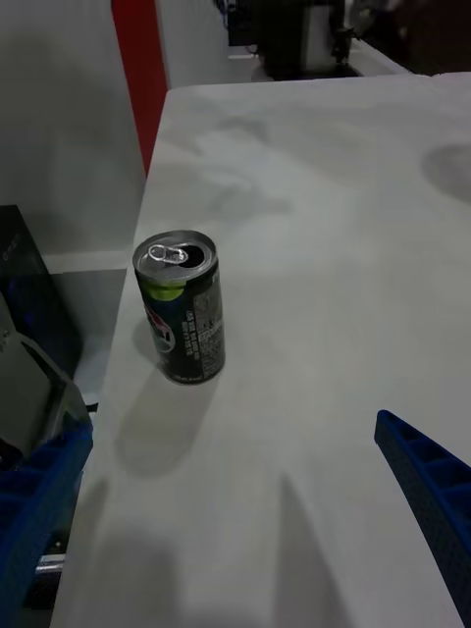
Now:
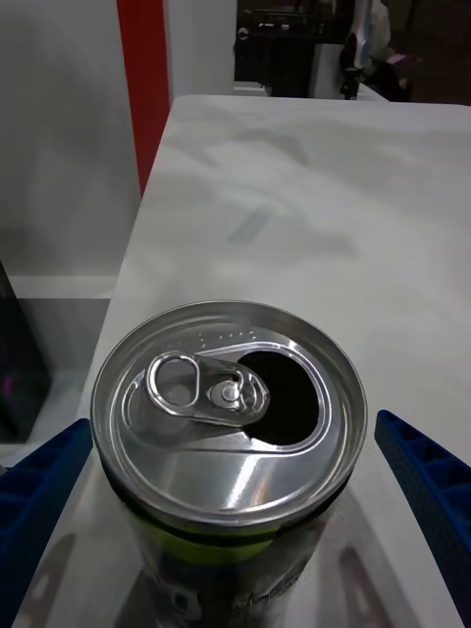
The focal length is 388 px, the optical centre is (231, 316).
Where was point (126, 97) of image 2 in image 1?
[126, 92]
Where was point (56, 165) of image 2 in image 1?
[72, 156]
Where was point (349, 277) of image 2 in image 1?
[284, 227]
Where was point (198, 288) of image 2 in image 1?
hidden
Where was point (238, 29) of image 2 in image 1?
[228, 0]
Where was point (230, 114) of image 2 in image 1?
[213, 104]
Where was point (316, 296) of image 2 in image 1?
[259, 240]
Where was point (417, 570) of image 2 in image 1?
[287, 359]
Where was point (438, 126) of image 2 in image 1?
[388, 99]
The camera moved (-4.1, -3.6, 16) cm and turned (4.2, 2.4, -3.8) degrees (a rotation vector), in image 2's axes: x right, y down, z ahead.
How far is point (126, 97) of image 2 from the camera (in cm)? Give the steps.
Match in image 1: (126, 92)
Lens distortion: small
Without the rotation = (126, 92) rotated by (-4.2, -2.4, 3.8) degrees = (127, 119)
Parallax in y = 119 - 97 = 22 px
Pixels from centre = 119 - 316 = -197 px
Depth = (focal length · move down - pixels from centre · move ahead) / parallax = (388 · (-3.6) - (-197) · 16) / 22 = (-1396.8 - (-3152)) / 22 = 1755.2 / 22 = 79.8 cm
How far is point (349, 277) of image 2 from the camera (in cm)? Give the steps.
Match in image 1: (284, 227)
Lens distortion: small
Without the rotation = (284, 227) rotated by (-4.2, -2.4, 3.8) degrees = (272, 260)
Parallax in x = 272 - 349 = -77 px
Pixels from centre = 272 - 231 = 41 px
Depth = (focal length · move right - pixels from centre · move ahead) / parallax = (388 · (-4.1) - 41 · 16) / (-77) = (-1590.8 - 656) / (-77) = -2246.8 / (-77) = 29.2 cm
